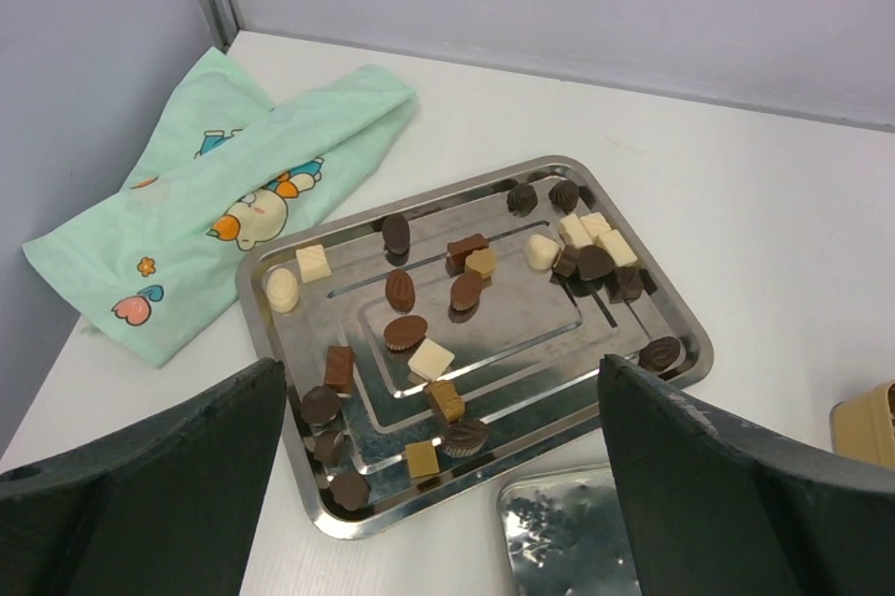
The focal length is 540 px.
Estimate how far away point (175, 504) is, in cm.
8.8
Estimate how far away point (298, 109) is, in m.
0.506
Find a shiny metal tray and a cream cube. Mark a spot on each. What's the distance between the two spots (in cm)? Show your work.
Shiny metal tray: at (542, 328), depth ≈ 45.5 cm
Cream cube: at (612, 242), depth ≈ 48.3 cm
Gap across the image ≈ 10.2 cm
Depth gap = 48.3 - 45.5 = 2.8 cm
Distance = √(gap across the image² + depth gap²) = √(10.2² + 2.8²) = 10.6 cm
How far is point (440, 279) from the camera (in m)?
0.472
